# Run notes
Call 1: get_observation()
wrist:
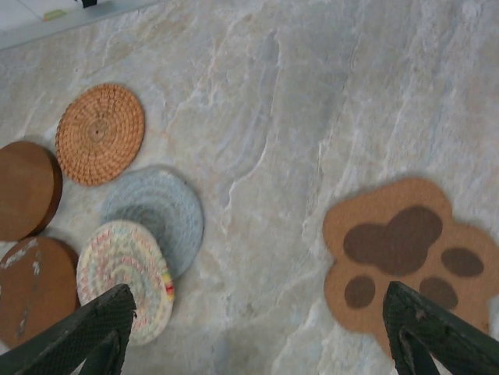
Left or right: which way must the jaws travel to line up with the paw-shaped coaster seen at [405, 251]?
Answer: right
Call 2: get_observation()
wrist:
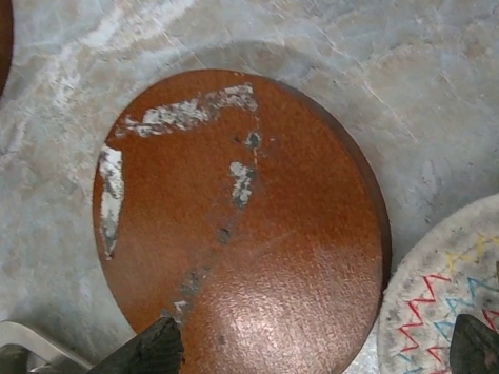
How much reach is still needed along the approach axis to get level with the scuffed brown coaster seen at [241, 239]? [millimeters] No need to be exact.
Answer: 37 mm
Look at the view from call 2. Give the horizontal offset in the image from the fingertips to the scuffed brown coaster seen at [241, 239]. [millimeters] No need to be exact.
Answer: left by 23 mm
